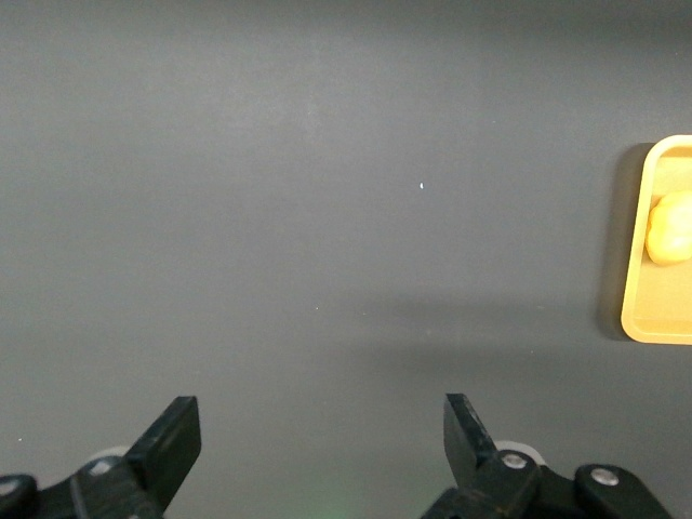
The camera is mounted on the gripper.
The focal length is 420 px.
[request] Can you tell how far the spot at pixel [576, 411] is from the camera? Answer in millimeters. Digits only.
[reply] 596
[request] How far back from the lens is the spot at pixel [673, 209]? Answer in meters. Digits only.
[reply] 0.518
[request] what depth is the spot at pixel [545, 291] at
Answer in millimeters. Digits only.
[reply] 567
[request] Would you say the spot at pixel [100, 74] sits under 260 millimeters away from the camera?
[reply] No
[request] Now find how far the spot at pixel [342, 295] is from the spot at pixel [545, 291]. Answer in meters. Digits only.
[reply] 0.277
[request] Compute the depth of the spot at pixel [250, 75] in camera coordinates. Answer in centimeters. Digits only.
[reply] 53.8
